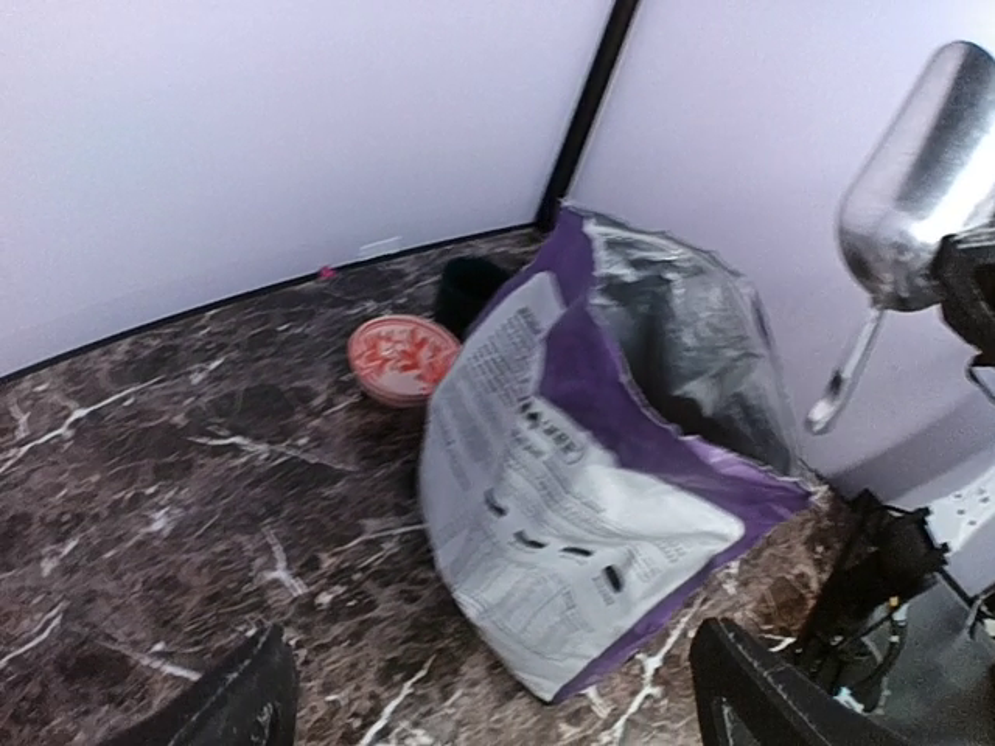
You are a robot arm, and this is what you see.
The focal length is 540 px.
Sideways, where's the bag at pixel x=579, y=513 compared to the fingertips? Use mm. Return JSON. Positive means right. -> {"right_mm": 41}
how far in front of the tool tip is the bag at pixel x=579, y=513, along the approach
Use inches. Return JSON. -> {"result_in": 5.3}
